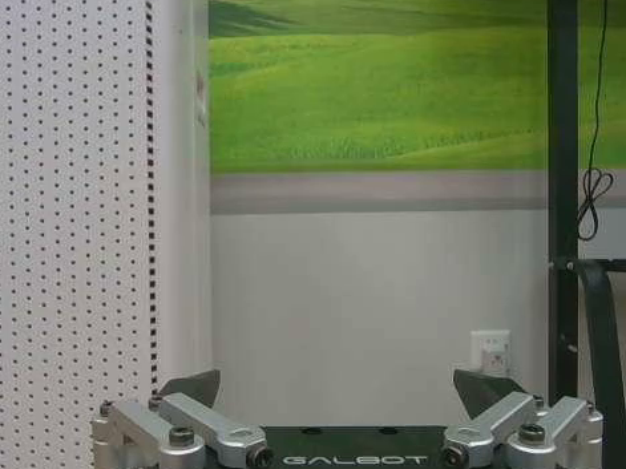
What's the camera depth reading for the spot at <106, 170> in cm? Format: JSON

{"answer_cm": 60.5}

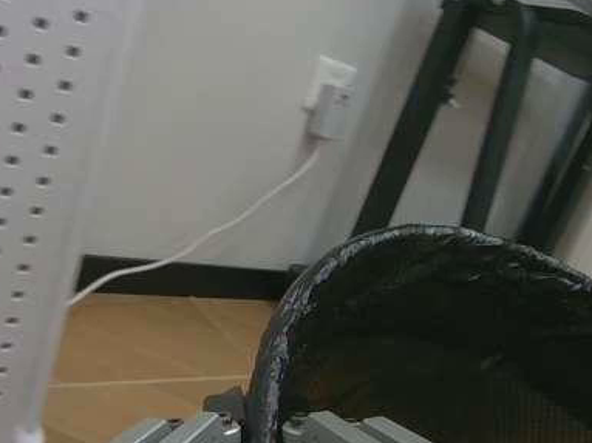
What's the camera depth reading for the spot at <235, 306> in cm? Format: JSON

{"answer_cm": 106.1}

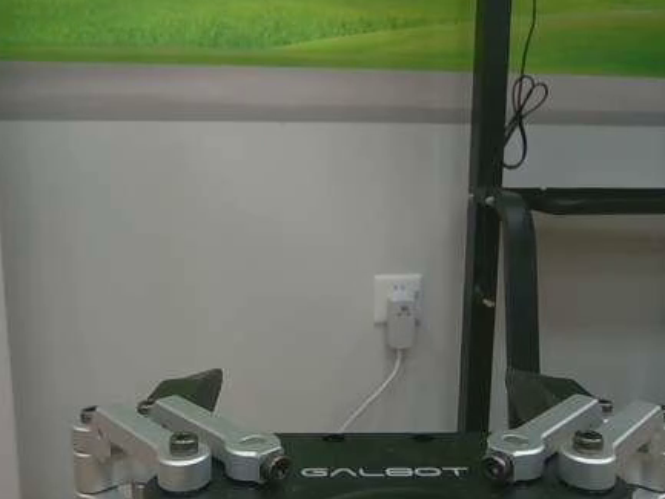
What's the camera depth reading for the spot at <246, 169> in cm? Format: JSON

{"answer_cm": 97.4}

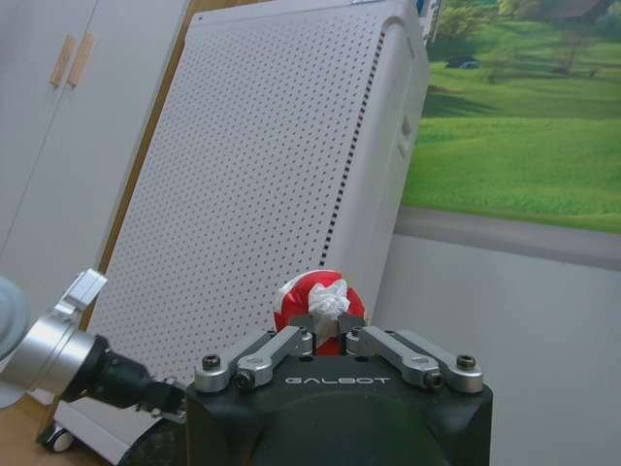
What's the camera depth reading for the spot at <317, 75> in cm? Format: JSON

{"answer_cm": 73.1}

